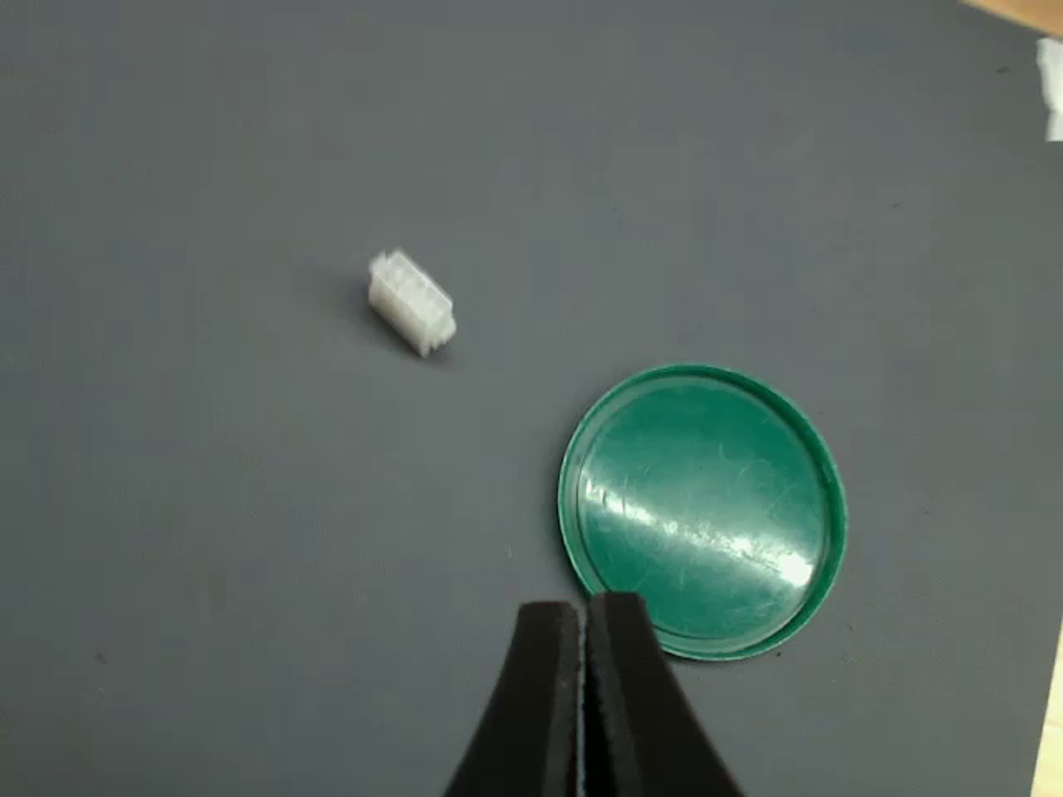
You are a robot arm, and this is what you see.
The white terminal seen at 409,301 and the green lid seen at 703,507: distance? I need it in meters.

Best guess: 0.104 m.

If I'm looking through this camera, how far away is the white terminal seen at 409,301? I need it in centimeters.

Estimated at 28.2 cm.

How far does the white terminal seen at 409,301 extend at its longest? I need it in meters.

I'd put the white terminal seen at 409,301 at 0.031 m.

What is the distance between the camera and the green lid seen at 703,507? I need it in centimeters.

It's about 29.6 cm away.

